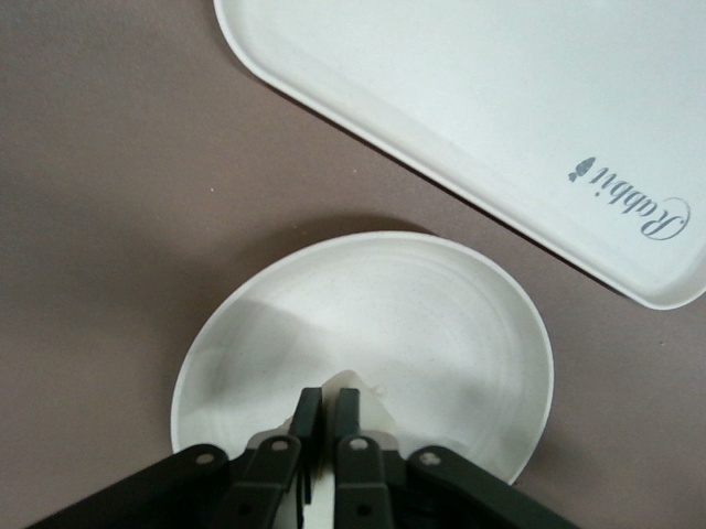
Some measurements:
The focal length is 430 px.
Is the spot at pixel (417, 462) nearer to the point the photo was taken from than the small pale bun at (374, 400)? Yep.
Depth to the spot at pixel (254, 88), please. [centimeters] Depth: 18 centimeters.
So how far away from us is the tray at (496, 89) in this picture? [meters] 0.20 meters, roughly.
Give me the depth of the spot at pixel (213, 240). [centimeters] It's 20 centimeters away.
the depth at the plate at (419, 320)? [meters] Maybe 0.21 meters.
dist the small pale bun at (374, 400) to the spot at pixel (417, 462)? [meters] 0.07 meters or so.
